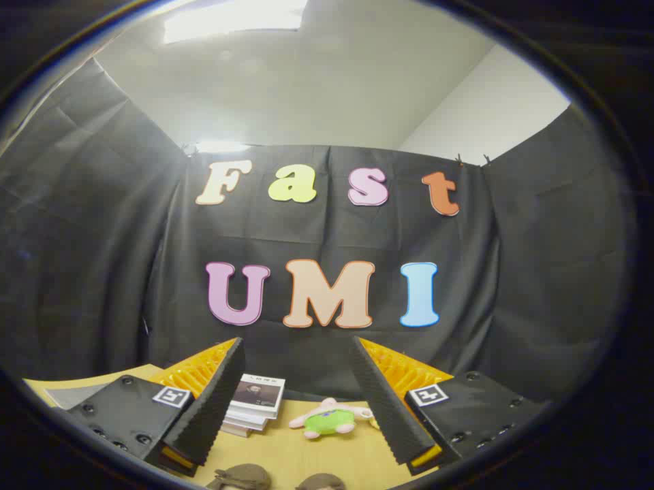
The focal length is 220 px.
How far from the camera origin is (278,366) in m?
0.800

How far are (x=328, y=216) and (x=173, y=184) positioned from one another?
3.176 ft

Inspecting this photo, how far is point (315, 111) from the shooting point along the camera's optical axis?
2150mm

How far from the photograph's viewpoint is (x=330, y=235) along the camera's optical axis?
0.999m

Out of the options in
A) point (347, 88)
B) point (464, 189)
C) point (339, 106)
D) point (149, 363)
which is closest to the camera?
point (149, 363)

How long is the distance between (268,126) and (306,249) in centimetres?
222.3

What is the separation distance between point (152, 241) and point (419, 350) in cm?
139.7

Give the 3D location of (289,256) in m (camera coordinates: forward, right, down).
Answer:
(0.965, -0.161, 0.059)

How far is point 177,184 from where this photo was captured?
1109 millimetres

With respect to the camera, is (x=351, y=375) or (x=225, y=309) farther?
(x=225, y=309)

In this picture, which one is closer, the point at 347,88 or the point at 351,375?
the point at 351,375

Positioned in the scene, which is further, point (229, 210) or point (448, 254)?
point (229, 210)

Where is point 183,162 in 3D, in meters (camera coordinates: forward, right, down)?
(1.164, -0.925, -0.641)

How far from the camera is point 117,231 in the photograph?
668 mm

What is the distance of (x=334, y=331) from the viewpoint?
2.774 feet

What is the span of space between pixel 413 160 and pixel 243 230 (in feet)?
3.347

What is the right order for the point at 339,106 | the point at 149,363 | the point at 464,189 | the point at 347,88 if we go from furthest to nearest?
the point at 339,106
the point at 347,88
the point at 464,189
the point at 149,363

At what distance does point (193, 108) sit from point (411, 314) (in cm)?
296.5

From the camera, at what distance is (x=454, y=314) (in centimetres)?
81.1

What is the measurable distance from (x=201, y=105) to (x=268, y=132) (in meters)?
0.951

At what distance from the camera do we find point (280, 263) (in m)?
0.957

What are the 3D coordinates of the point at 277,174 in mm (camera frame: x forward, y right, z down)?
(1132, -258, -439)

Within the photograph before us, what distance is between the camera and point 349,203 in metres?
1.052
